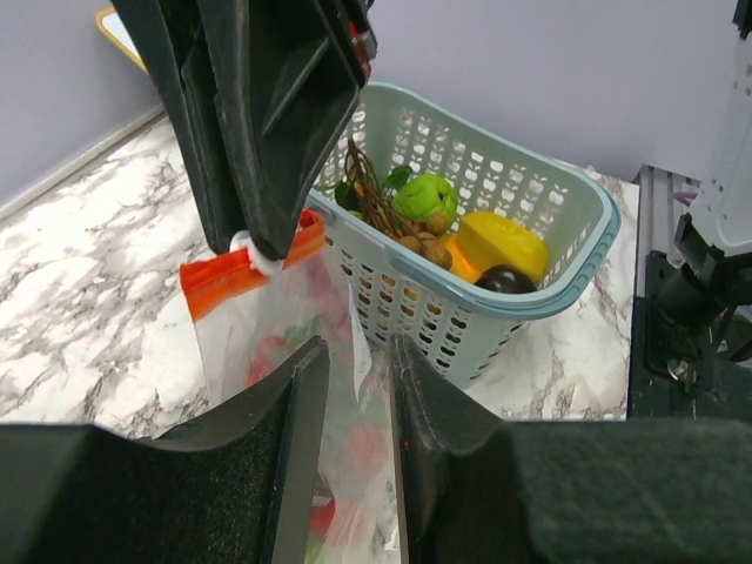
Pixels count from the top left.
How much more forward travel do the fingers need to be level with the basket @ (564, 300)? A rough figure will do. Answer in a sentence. Ignoring sideways offset, the basket @ (564, 300) is ahead of the fingertips along the approach axis by 4 in.
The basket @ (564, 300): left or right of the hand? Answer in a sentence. To reach the basket @ (564, 300), the hand has to go right.
